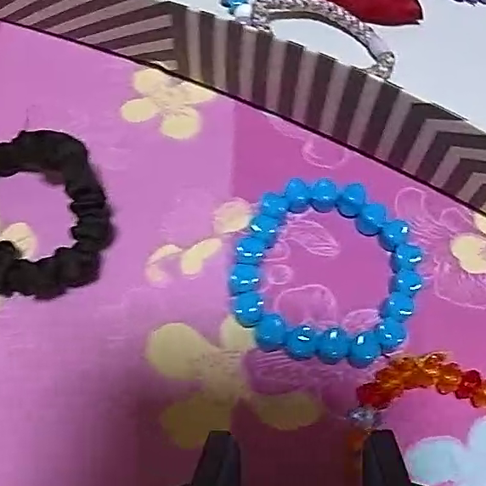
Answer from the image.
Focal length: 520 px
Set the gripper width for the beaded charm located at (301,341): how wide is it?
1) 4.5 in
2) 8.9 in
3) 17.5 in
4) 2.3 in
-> 4)
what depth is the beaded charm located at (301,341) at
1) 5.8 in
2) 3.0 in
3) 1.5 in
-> 1)
